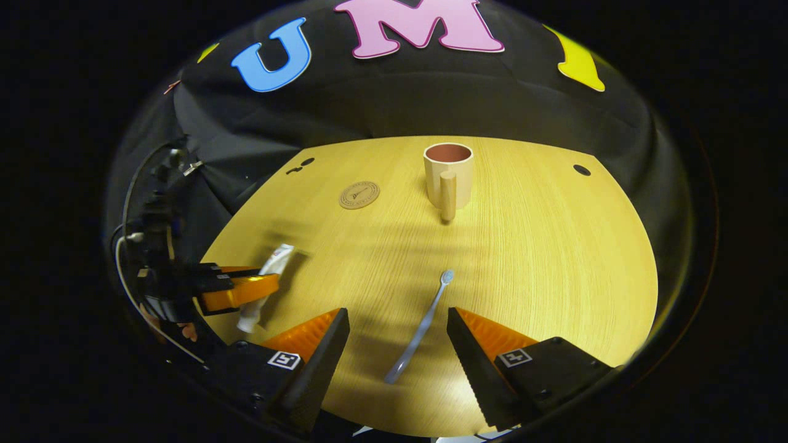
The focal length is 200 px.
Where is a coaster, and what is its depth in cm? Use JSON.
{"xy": [359, 194], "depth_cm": 40.5}
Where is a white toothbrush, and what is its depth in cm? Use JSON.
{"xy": [447, 275], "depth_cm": 23.2}
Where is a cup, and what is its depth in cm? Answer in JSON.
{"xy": [447, 155], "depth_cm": 31.7}
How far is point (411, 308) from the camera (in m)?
0.224
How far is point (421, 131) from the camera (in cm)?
53.4
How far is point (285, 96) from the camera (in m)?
0.418
